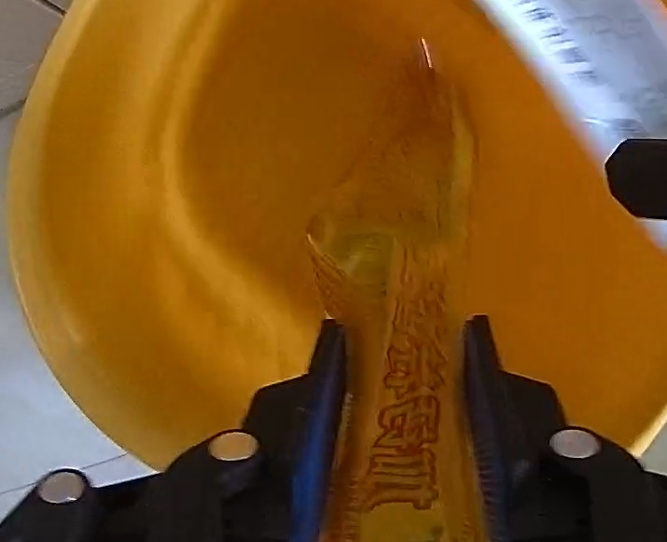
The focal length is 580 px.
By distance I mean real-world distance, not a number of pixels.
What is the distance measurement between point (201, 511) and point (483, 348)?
2.33 inches

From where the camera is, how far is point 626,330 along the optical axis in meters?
0.194

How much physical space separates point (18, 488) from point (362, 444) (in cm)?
74.0

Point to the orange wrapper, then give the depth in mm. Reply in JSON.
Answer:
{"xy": [402, 477], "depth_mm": 89}

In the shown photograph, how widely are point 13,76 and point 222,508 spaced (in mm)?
439

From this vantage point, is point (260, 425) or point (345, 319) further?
point (345, 319)

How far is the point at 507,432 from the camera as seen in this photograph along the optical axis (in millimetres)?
83

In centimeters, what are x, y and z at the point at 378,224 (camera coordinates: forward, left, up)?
(13.1, -1.0, 1.1)

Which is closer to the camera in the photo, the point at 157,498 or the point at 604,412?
the point at 157,498

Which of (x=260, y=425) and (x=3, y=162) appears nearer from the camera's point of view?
(x=260, y=425)

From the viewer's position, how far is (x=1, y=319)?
585 millimetres

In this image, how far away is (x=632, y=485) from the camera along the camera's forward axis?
0.211 ft

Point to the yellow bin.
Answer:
(113, 141)

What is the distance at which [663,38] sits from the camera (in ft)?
0.417

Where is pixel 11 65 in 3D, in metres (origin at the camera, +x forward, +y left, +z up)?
(0.356, 0.242, 0.139)

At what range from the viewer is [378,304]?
4.63 inches

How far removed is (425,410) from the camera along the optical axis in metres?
0.099

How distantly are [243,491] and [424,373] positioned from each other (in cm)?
4.3

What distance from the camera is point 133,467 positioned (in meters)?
0.654
